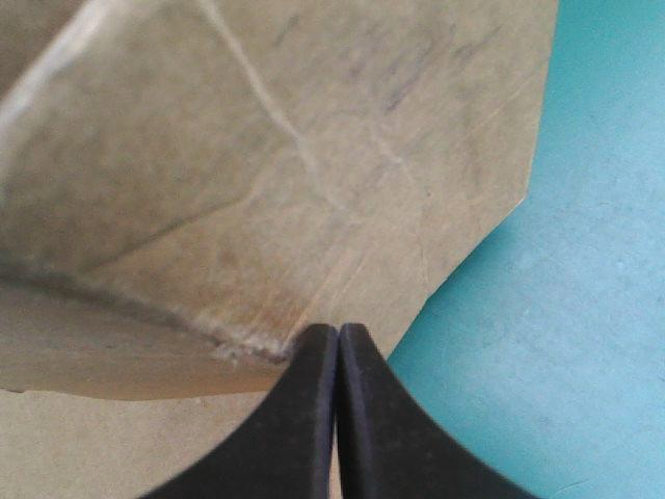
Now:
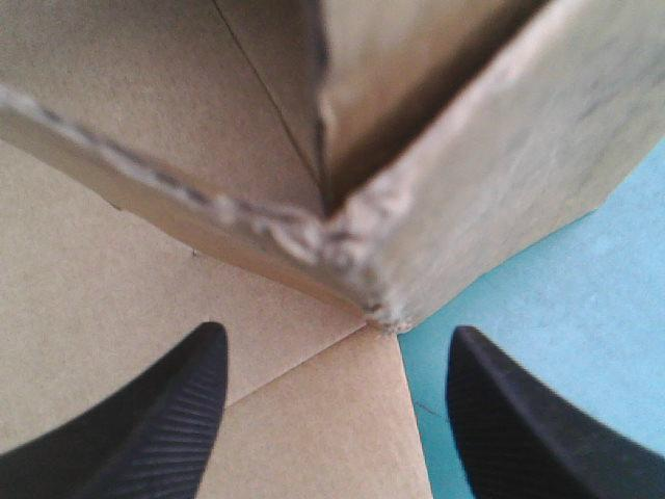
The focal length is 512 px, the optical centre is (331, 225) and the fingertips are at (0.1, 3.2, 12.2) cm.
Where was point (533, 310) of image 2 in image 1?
[475, 331]
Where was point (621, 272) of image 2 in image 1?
[550, 282]
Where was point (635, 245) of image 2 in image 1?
[558, 255]
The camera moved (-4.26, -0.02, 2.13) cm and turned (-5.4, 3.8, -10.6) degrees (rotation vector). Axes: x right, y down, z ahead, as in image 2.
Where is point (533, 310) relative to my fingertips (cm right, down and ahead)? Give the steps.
In image 1: (475, 331)
Lens distortion: small
Without the rotation = (475, 331) rotated by (5.4, -3.8, 10.6) degrees = (420, 301)
Shift in x = 420 - 533 = -113 px
Pixels from centre = 420 - 331 = 89 px
Depth = (focal length * move right - pixels from centre * move ahead) / shift = (512 * (-4.26) - 89 * 2.13) / (-113) = (-2181.12 - 189.57) / (-113) = -2370.69 / (-113) = 21.0 cm
Right of the camera = (x - centre x) * depth / focal length = (533 - 331) * 21.0 / 512 = 8.3 cm
Down from the camera = (y - centre y) * depth / focal length = (310 - 225) * 21.0 / 512 = 3.5 cm
From the fingertips = (right, down, depth) - fingertips = (8.3, 3.5, 21.0) - (0.1, 3.2, 12.2) = (8.2, 0.3, 8.8) cm
Between the fingers? no
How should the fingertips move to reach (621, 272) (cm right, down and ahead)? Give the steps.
In image 1: (550, 282)
Lens distortion: small
Without the rotation = (550, 282) rotated by (5.4, -3.8, 10.6) degrees = (500, 268)
Shift in x = 500 - 621 = -121 px
Pixels from centre = 500 - 331 = 169 px
Depth = (focal length * move right - pixels from centre * move ahead) / shift = (512 * (-4.26) - 169 * 2.13) / (-121) = (-2181.12 - 359.97) / (-121) = -2541.09 / (-121) = 21.0 cm
Right of the camera = (x - centre x) * depth / focal length = (621 - 331) * 21.0 / 512 = 11.9 cm
Down from the camera = (y - centre y) * depth / focal length = (272 - 225) * 21.0 / 512 = 1.9 cm
From the fingertips = (right, down, depth) - fingertips = (11.9, 1.9, 21.0) - (0.1, 3.2, 12.2) = (11.8, -1.3, 8.8) cm
Between the fingers? no
